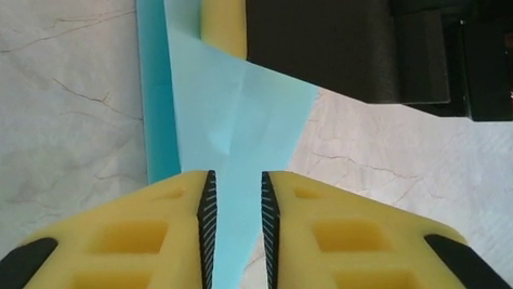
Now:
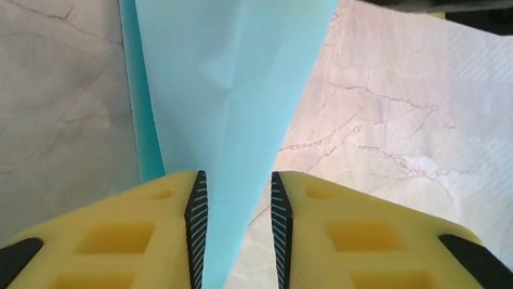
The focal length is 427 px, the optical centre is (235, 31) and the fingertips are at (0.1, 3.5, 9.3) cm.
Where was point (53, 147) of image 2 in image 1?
[89, 197]
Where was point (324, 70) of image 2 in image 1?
[308, 142]
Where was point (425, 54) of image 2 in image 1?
[408, 127]
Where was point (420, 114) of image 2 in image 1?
[404, 183]
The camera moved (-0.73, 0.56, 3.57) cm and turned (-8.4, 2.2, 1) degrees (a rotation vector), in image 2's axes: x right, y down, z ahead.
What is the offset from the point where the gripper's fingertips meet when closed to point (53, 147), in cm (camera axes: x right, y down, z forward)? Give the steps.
Match in image 1: (89, 197)
Lens distortion: small
With the camera's turn undone = (89, 197) rotated by (8.4, -2.2, -1) degrees = (80, 133)
Disparity in x = 80 - 53 = 27 px
Pixels from centre = 80 - 235 = -155 px
Depth = (focal length * move right - pixels from centre * move ahead) / disparity = (427 * (-0.73) - (-155) * 3.57) / 27 = (-311.71 - (-553.35)) / 27 = 241.64 / 27 = 8.9 cm
Right of the camera = (x - centre x) * depth / focal length = (53 - 235) * 8.9 / 427 = -3.8 cm
Down from the camera = (y - centre y) * depth / focal length = (147 - 31) * 8.9 / 427 = 2.4 cm
From the fingertips = (right, down, depth) - fingertips = (-3.8, 2.4, 8.9) - (0.1, 3.5, 9.3) = (-3.9, -1.1, -0.4) cm
Between the fingers? maybe
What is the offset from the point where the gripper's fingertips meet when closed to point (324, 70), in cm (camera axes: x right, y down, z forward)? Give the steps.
Match in image 1: (308, 142)
Lens distortion: small
With the camera's turn undone = (308, 142) rotated by (8.4, -2.2, -1) degrees = (291, 76)
Disparity in x = 291 - 324 = -33 px
Pixels from centre = 291 - 235 = 56 px
Depth = (focal length * move right - pixels from centre * move ahead) / disparity = (427 * (-0.73) - 56 * 3.57) / (-33) = (-311.71 - 199.92) / (-33) = -511.63 / (-33) = 15.5 cm
Right of the camera = (x - centre x) * depth / focal length = (324 - 235) * 15.5 / 427 = 3.2 cm
Down from the camera = (y - centre y) * depth / focal length = (70 - 31) * 15.5 / 427 = 1.4 cm
From the fingertips = (right, down, depth) - fingertips = (3.2, 1.4, 15.5) - (0.1, 3.5, 9.3) = (3.1, -2.1, 6.2) cm
Between the fingers? no
